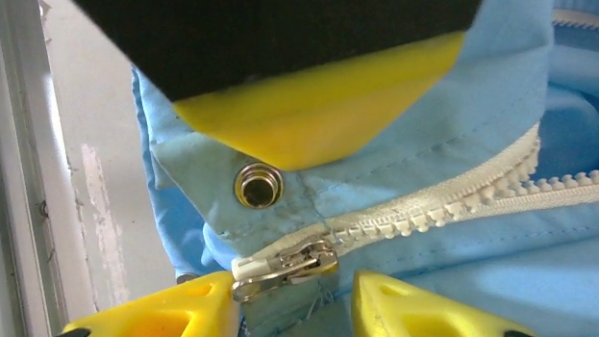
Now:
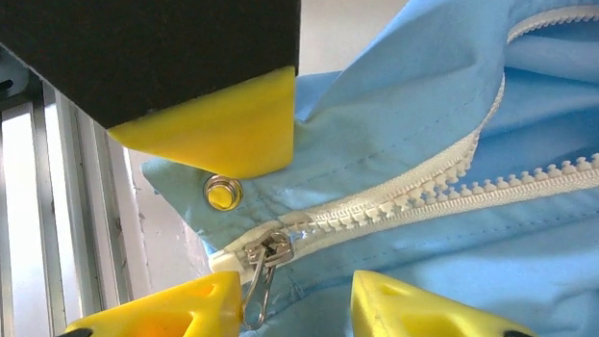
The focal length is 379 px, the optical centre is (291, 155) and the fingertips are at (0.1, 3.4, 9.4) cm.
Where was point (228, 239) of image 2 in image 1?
[259, 244]
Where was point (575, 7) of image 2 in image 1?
[566, 11]
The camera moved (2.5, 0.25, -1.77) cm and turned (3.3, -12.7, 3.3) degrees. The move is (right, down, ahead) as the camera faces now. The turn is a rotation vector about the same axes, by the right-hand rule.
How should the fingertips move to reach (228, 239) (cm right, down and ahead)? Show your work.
Match in image 1: (259, 244)
Lens distortion: small
Without the rotation = (259, 244) rotated by (-3.3, 12.7, -3.3) degrees = (350, 267)
Parallax in x = 350 - 228 = 122 px
Pixels from centre = 350 - 291 = 59 px
Depth = (focal length * move right - pixels from centre * move ahead) / parallax = (379 * 2.5 - 59 * (-1.77)) / 122 = (947.5 - (-104.43)) / 122 = 1051.93 / 122 = 8.6 cm
Right of the camera = (x - centre x) * depth / focal length = (228 - 291) * 8.6 / 379 = -1.4 cm
Down from the camera = (y - centre y) * depth / focal length = (239 - 155) * 8.6 / 379 = 1.9 cm
Offset = (right, down, depth) - fingertips = (-1.4, 1.9, 8.6) - (0.1, 3.4, 9.4) = (-1.5, -1.5, -0.8) cm
Is that point where the fingertips would close? maybe
